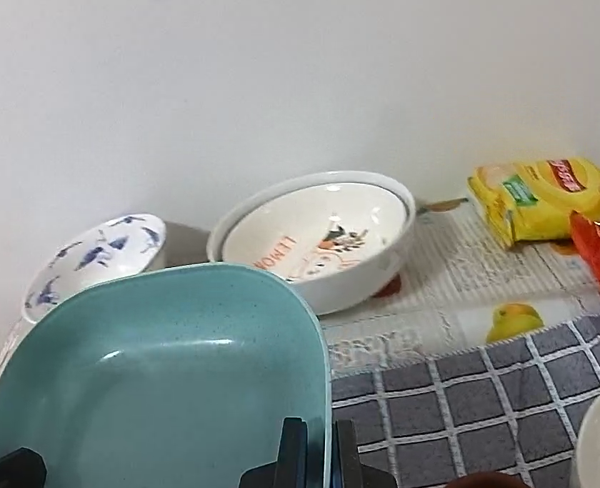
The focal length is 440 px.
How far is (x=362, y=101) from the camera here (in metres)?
0.463

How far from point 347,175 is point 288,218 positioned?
7.9 cm

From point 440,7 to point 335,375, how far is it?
38.7 centimetres

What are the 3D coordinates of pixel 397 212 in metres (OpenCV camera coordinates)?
(0.092, -0.031, 0.412)

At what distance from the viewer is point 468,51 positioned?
0.431 m

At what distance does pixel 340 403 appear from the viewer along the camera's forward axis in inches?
11.98

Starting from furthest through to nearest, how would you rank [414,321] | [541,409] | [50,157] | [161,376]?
[50,157] → [414,321] → [541,409] → [161,376]

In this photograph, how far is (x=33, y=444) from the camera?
0.143 m

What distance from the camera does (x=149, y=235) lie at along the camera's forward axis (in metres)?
0.485

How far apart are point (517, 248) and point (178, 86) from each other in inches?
15.41

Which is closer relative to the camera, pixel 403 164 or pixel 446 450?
pixel 446 450

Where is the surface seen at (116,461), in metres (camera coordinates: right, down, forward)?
(-0.070, 0.078, 0.139)

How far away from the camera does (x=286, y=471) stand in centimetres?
8.6

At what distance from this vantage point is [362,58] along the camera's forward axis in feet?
1.440

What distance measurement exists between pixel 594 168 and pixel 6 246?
29.67 inches

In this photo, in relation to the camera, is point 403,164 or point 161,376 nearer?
point 161,376

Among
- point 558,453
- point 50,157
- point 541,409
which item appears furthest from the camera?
point 50,157

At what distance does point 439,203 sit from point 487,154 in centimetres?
8.6

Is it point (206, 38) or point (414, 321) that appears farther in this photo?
point (206, 38)

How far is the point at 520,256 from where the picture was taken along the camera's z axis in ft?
1.303

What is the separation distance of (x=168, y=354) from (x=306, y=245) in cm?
32.1

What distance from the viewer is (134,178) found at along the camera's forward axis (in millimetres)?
494

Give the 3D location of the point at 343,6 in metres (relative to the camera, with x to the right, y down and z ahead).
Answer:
(0.041, -0.250, 0.410)
